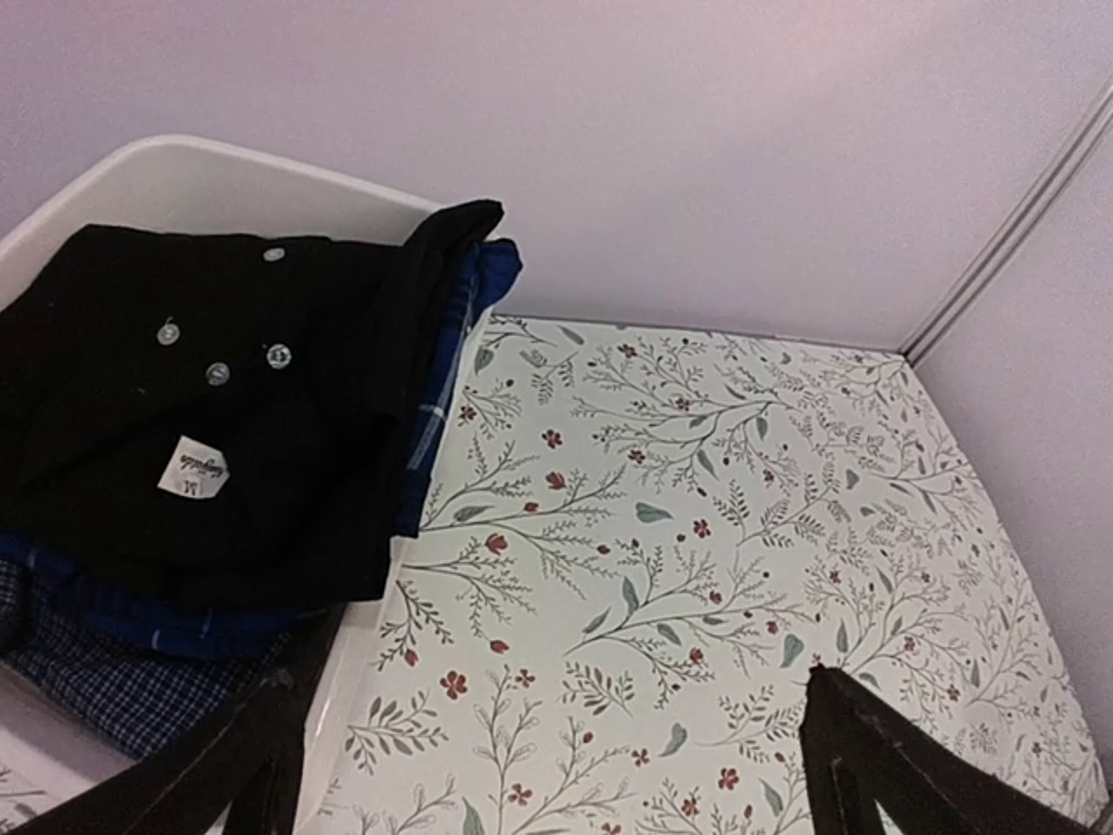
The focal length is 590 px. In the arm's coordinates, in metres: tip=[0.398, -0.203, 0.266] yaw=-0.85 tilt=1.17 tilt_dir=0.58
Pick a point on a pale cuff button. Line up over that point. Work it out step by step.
Pale cuff button: at (280, 355)
Going straight down, the gripper lands at: (406, 785)
Gap right in the image ≈ -0.097 m
Gap up in the image ≈ 0.161 m
Image right, in the arm's axes = (cos(yaw), sin(yaw)) = (cos(-0.85), sin(-0.85)) = (0.660, -0.751)
Image up, in the arm's axes = (-sin(yaw), cos(yaw)) = (0.751, 0.660)
Move = gap right × image right + gap up × image up = -0.097 × (0.660, -0.751) + 0.161 × (0.751, 0.660) = (0.057, 0.179) m
Target = tip + move = (0.398, -0.203) + (0.057, 0.179) = (0.455, -0.024) m
Distance to move = √(0.057² + 0.179²) = 0.188 m
Lined up already (within 0.02 m)? 0.188 ≥ 0.02, so no
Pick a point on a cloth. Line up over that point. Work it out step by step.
Cloth: at (493, 265)
Going straight down, the gripper lands at: (406, 785)
Gap right in the image ≈ -0.009 m (as if seen from straight overhead; perspective puts the point's pixel right of the landing spot)
Gap up in the image ≈ 0.211 m
Image right, in the arm's axes = (cos(yaw), sin(yaw)) = (cos(-0.85), sin(-0.85)) = (0.660, -0.751)
Image up, in the arm's axes = (-sin(yaw), cos(yaw)) = (0.751, 0.660)
Move = gap right × image right + gap up × image up = -0.009 × (0.660, -0.751) + 0.211 × (0.751, 0.660) = (0.153, 0.146) m
Target = tip + move = (0.398, -0.203) + (0.153, 0.146) = (0.551, -0.057) m
Distance to move = √(0.153² + 0.146²) = 0.211 m
Lined up already (within 0.02 m)? 0.211 ≥ 0.02, so no
